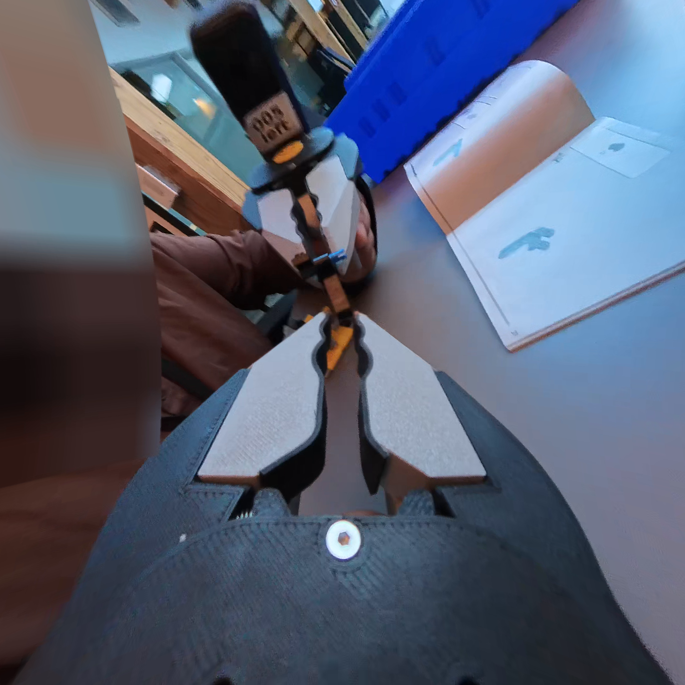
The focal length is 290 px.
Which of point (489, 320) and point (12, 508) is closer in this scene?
point (489, 320)

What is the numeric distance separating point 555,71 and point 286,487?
0.868 feet

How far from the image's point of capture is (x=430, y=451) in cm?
6.9

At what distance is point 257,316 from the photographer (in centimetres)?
67.4

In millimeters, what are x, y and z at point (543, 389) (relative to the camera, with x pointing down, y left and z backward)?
(20, -85, -122)

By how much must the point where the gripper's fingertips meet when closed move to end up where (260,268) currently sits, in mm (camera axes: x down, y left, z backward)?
(-101, 126, -294)

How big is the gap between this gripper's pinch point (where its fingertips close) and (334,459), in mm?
102

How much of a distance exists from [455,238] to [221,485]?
0.702ft

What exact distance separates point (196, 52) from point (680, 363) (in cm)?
27.8

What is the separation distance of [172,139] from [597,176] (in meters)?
1.157

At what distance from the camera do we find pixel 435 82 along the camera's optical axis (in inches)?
12.31

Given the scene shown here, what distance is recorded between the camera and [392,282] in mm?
254

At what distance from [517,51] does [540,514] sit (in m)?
0.424

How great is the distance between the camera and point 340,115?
344 mm

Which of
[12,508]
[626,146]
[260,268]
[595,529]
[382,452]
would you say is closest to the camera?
[382,452]

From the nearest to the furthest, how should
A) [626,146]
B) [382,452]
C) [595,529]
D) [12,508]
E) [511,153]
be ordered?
[382,452] → [595,529] → [626,146] → [511,153] → [12,508]

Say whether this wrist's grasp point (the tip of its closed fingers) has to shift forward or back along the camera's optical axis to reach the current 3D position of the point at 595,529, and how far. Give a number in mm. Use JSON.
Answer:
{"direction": "back", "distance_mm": 62}

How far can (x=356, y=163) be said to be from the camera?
0.578 feet

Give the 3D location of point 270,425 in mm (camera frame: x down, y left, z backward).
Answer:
(22, 19, -75)

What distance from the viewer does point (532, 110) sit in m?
0.180

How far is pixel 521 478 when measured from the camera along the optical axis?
64 millimetres

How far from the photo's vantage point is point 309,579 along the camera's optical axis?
0.045 meters

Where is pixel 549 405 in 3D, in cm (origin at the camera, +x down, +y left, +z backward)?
(2.6, -8.4, -11.7)

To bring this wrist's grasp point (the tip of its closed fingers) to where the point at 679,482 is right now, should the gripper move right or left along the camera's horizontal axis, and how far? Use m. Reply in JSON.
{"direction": "right", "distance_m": 0.098}

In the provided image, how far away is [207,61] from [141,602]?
25.4 centimetres

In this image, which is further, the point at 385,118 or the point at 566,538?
the point at 385,118

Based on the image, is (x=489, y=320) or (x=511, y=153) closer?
(x=489, y=320)
